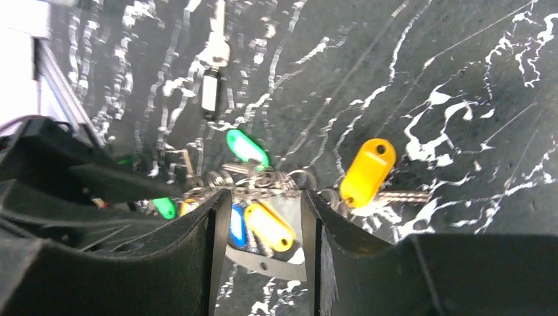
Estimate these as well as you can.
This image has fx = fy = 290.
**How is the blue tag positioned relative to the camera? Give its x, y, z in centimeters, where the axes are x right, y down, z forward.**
-3.9, 6.4, 26.6

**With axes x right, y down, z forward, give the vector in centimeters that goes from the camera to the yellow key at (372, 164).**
5.6, 0.2, 17.1

